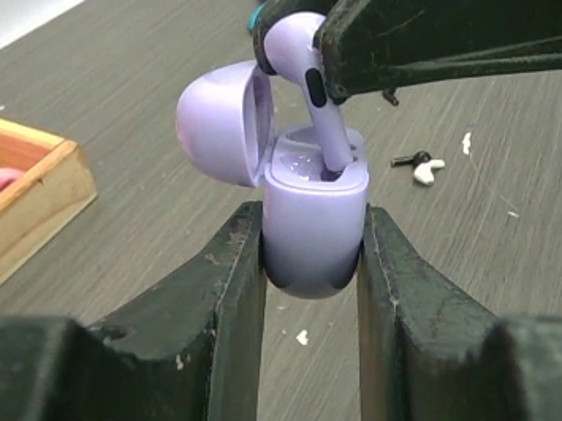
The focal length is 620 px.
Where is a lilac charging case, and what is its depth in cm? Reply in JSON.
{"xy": [312, 206], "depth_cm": 11.1}
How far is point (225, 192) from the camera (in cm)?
49.6
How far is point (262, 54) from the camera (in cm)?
12.6
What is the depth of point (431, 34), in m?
0.121
